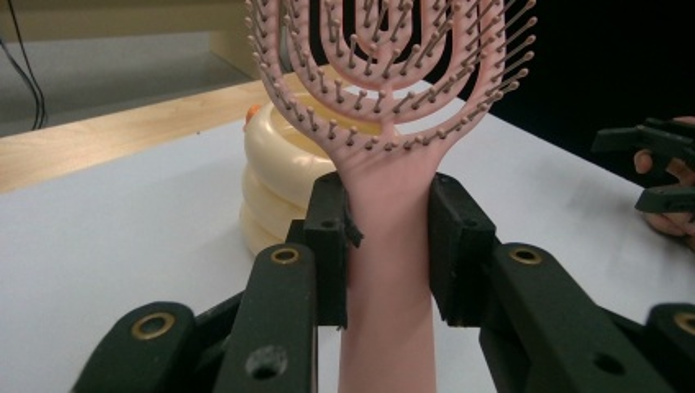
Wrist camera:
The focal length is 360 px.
[INFO] camera-to-cup seen at [282, 176] distance: 7.6 inches.
[INFO] extra depth of pixel [110, 45] over the hairbrush seen at [386, 221]: 64.7 inches.
[INFO] distance camera to pixel [68, 35]: 45.9 inches.
[INFO] proximity winner pixel [35, 318] vs pixel [17, 131]: Pixel [35, 318].
[INFO] camera range to pixel [541, 216]: 14.6 inches.
[INFO] distance from camera to pixel [238, 171]: 12.5 inches.
